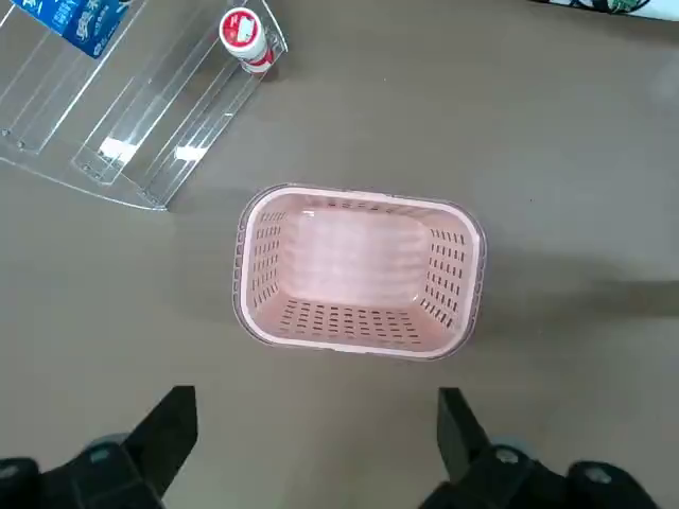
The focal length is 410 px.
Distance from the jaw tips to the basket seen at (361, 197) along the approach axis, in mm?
Approximately 349mm.

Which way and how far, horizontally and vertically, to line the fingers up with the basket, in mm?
Right 26mm; up 82mm.

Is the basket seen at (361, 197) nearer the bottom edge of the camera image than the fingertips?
No.

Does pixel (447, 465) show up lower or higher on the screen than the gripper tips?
Lower.

